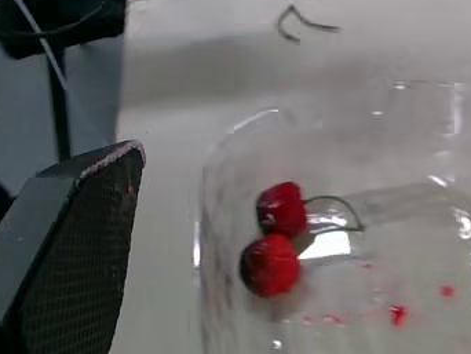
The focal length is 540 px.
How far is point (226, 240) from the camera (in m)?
0.316
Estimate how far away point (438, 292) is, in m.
0.275
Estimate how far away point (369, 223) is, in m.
0.307
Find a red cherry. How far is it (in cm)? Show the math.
Pixel: (270, 270)
Endpoints: (256, 240), (282, 292)
Apparent size = sqrt((282 - 256)^2 + (292 - 240)^2) = 58 px
Physical size: about 3.0 cm
Depth = focal length * physical size / apparent size = 540 * 3.0 / 58 = 27.9 cm
